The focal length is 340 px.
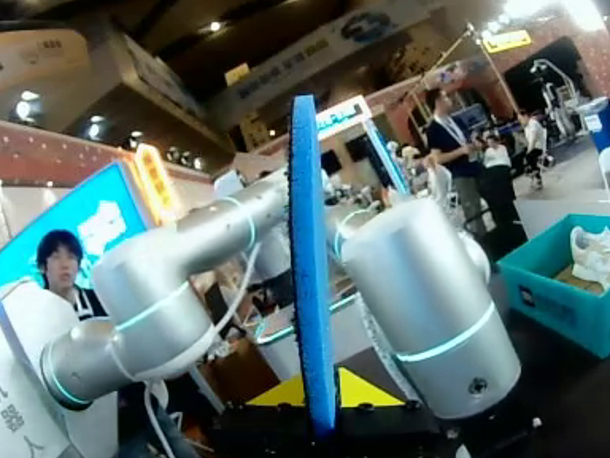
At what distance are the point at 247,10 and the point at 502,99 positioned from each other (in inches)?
206.93

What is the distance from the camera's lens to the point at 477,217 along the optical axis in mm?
2518

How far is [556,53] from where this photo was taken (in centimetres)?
438.0

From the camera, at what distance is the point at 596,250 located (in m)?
0.555

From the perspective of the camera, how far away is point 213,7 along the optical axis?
4.960 m

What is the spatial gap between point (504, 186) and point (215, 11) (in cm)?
571.2

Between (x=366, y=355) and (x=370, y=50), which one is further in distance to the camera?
(x=370, y=50)

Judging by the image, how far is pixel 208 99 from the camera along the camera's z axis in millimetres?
7105

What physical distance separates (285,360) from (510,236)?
6.028 ft

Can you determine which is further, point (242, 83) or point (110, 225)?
point (242, 83)

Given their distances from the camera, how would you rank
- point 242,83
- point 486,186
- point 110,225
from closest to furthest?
point 110,225, point 486,186, point 242,83

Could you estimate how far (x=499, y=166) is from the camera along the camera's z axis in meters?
2.097

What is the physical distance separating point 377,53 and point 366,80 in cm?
68.1

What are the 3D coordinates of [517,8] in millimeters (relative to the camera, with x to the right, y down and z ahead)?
(3880, -4272, 4345)

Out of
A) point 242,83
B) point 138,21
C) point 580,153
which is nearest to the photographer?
point 580,153

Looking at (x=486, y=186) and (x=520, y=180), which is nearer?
(x=486, y=186)

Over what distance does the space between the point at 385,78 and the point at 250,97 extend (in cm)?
291.5

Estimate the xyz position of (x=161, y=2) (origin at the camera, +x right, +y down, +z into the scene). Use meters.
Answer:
(-2.439, -3.781, 4.254)

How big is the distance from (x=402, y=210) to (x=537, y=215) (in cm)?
172.9

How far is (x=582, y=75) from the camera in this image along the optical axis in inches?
167.11

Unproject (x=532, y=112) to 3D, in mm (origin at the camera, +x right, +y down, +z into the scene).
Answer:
(4388, -2371, 5143)

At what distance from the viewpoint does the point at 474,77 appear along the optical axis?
18.118 ft

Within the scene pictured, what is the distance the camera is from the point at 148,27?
15.186 ft
